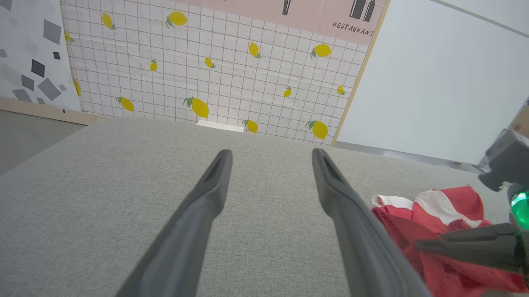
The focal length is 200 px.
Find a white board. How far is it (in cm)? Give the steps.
Position in the image: (441, 95)
Edges: (418, 154), (472, 16)
Apparent span = sqrt((472 - 418)**2 + (154 - 16)**2) = 148 px
True span ~ 75.2 cm
Distance from the camera = focal length * true span / apparent span = 200 * 75.2 / 148 = 101.6 cm
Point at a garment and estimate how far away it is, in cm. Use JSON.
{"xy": [445, 210], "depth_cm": 25.3}
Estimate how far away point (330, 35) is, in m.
0.795
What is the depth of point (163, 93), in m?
0.902
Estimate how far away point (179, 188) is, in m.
0.271
